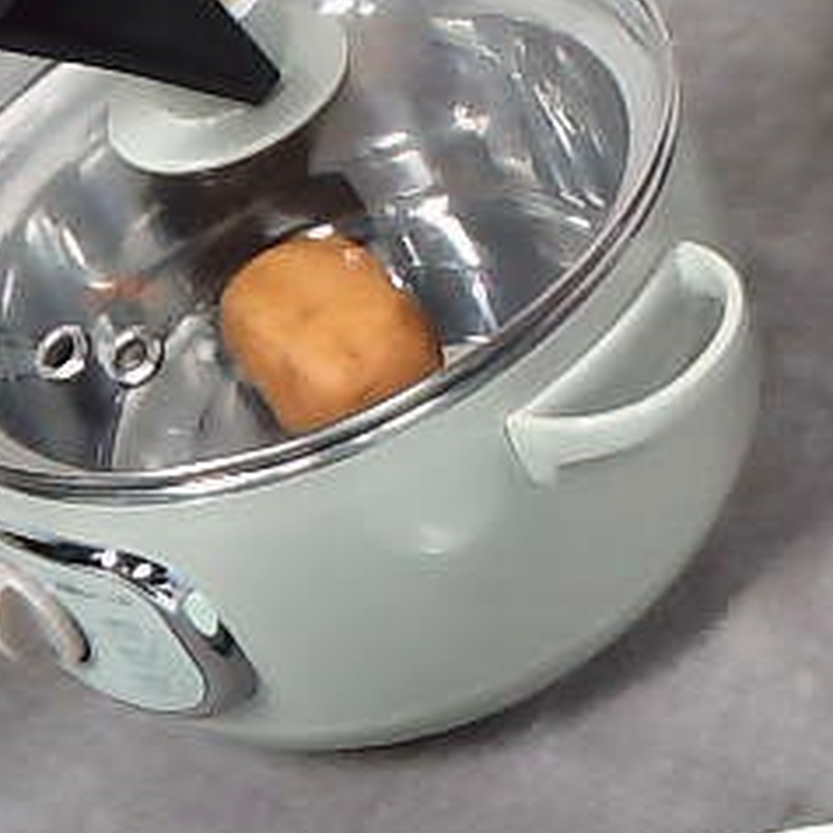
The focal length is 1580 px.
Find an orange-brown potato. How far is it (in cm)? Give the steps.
Position in the image: (320, 330)
Opposite edges: (247, 373), (394, 284)
Span in pixels = sqrt((394 - 247)^2 + (373 - 284)^2) = 172 px
Actual span ≈ 5.4 cm
Depth = focal length * actual span / span in pixels = 1580 * 5.4 / 172 = 49.6 cm
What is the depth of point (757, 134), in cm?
62.8
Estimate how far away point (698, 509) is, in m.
0.45
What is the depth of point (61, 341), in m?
0.50
